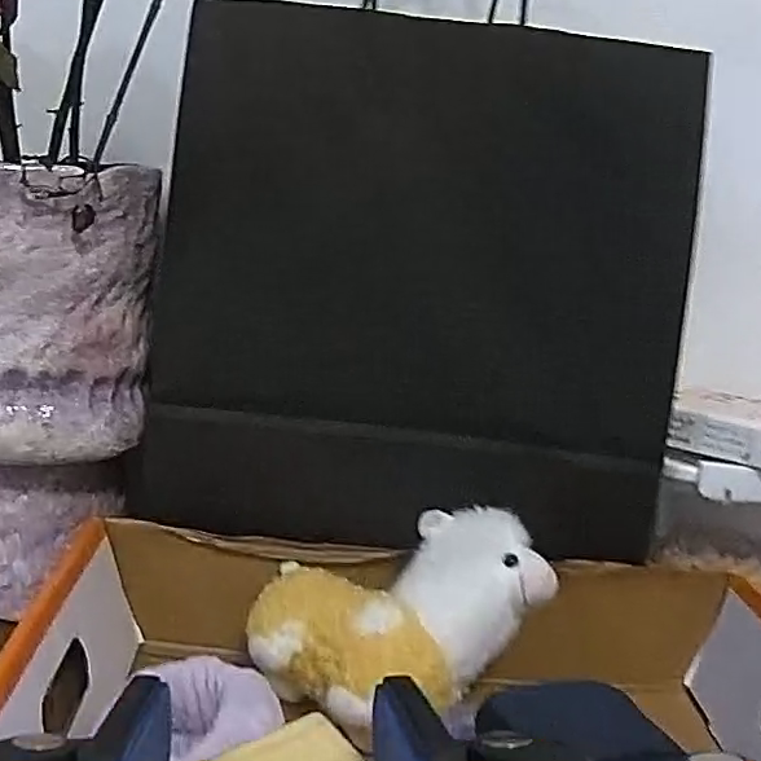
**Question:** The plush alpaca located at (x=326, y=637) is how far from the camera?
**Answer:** about 40.6 centimetres

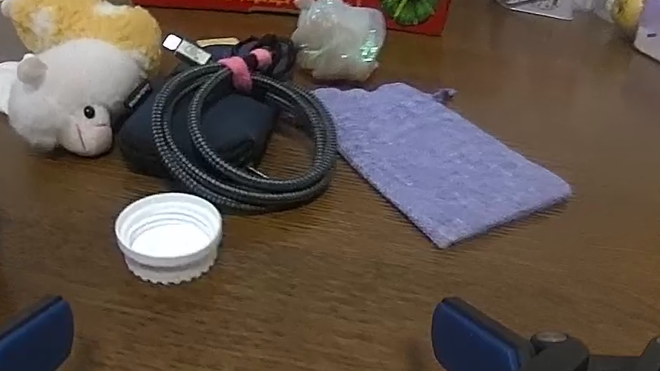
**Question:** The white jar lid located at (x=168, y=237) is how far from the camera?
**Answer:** about 20.7 centimetres

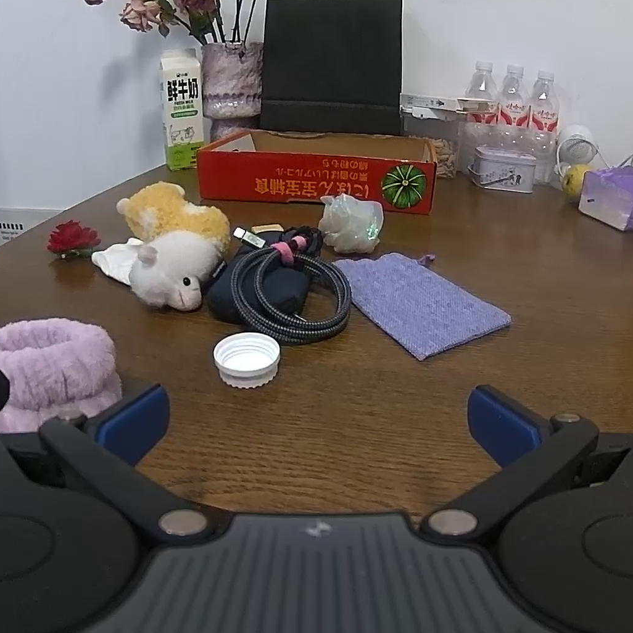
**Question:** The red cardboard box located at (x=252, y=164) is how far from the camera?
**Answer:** about 60.5 centimetres

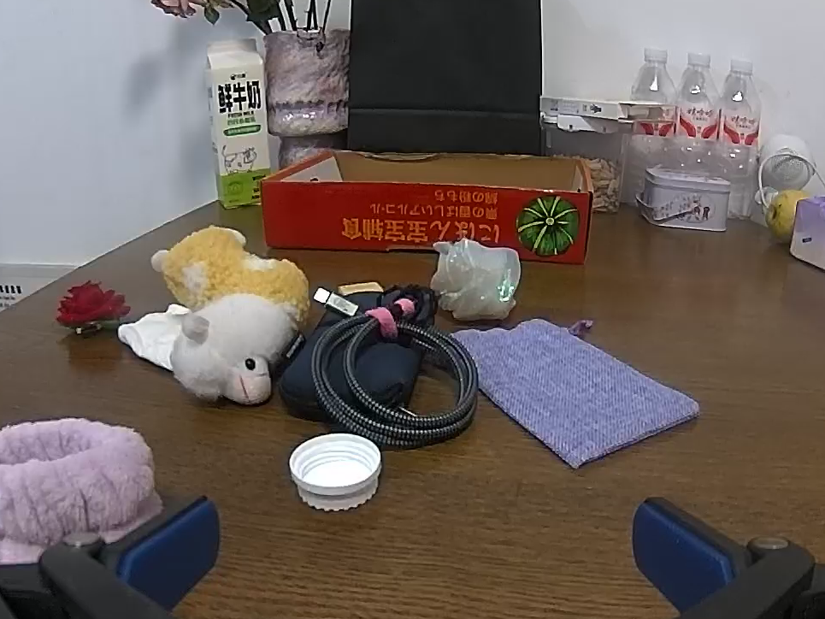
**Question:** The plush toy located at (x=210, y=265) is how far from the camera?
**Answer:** about 39.0 centimetres

